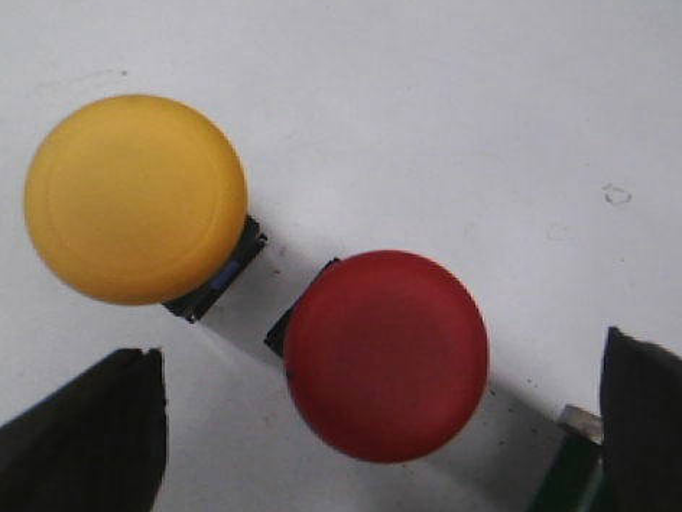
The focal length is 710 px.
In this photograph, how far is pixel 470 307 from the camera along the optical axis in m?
0.136

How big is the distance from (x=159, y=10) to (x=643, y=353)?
0.169m

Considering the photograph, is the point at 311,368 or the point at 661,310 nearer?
the point at 311,368

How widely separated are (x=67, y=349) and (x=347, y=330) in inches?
3.98

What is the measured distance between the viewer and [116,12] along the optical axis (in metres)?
0.210

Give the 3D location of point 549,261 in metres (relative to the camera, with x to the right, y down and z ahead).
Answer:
(0.064, 0.002, 0.215)

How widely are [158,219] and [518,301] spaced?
0.396ft

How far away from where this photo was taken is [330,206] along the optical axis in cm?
21.0

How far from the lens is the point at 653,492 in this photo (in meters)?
0.098

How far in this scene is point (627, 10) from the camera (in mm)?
227

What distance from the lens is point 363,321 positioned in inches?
5.20

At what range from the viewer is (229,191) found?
5.21 inches

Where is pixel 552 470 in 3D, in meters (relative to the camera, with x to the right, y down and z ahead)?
(0.044, 0.044, 0.147)

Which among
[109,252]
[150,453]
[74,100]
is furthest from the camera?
[74,100]

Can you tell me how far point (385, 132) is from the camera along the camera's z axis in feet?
0.702

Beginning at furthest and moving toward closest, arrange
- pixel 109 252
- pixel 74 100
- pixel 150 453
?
pixel 74 100, pixel 109 252, pixel 150 453

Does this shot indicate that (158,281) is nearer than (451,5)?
Yes

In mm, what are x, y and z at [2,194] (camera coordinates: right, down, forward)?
(-92, -17, 201)

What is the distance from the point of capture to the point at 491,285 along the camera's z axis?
0.212m

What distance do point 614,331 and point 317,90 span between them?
0.125 m

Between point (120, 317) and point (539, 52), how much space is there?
0.150 m

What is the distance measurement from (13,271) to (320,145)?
9.1cm

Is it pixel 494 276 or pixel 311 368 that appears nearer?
pixel 311 368
